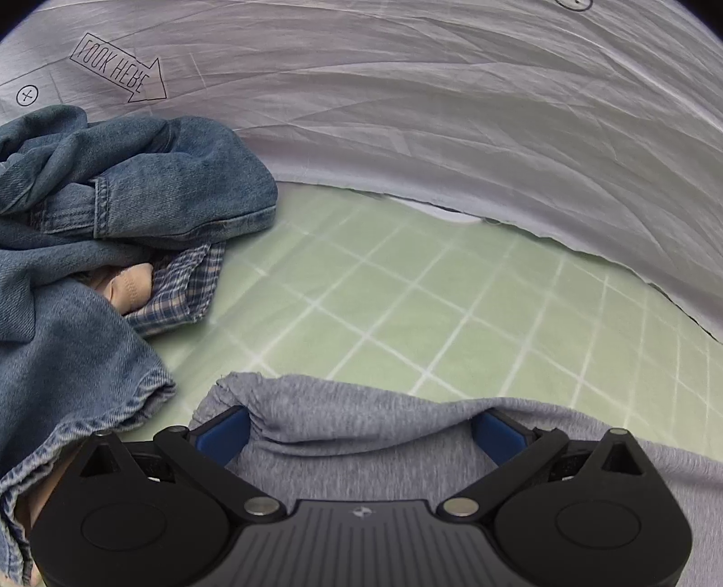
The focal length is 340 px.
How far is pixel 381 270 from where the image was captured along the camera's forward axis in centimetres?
20.7

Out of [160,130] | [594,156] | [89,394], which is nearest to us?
[89,394]

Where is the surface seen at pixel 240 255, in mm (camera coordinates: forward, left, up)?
(223, 85, 51)

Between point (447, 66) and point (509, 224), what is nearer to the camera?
point (447, 66)

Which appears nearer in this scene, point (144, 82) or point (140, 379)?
point (140, 379)

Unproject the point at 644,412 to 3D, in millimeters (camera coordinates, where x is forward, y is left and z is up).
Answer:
(140, -164, -48)

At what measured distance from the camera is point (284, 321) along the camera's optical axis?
187mm

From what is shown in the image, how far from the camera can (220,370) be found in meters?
0.170

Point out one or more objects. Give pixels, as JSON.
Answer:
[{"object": "grey garment", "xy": [362, 452]}]

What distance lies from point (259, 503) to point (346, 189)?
0.253 meters

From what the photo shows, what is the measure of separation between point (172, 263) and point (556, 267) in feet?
0.855

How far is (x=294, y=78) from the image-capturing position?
0.713 ft

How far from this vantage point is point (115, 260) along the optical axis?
169mm

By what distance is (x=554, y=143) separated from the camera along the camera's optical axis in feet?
0.579

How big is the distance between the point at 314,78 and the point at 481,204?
0.549ft

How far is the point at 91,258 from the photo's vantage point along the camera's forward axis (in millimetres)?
148

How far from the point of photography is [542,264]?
8.16 inches

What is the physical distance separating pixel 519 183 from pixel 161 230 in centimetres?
24.6
